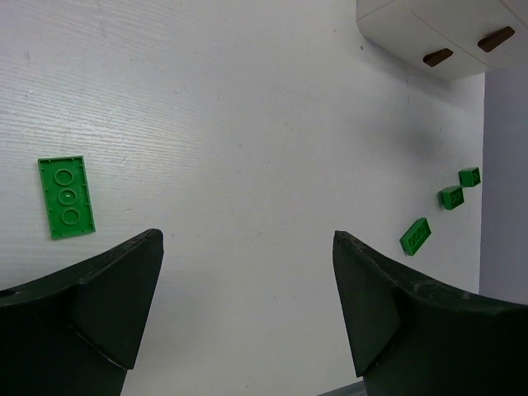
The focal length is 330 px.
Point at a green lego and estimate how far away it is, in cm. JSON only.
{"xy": [63, 175], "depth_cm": 26.0}
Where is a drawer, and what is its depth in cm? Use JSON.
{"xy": [481, 26], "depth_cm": 42.0}
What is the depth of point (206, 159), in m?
0.334
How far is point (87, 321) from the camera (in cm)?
8.6
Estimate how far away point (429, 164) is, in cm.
55.6
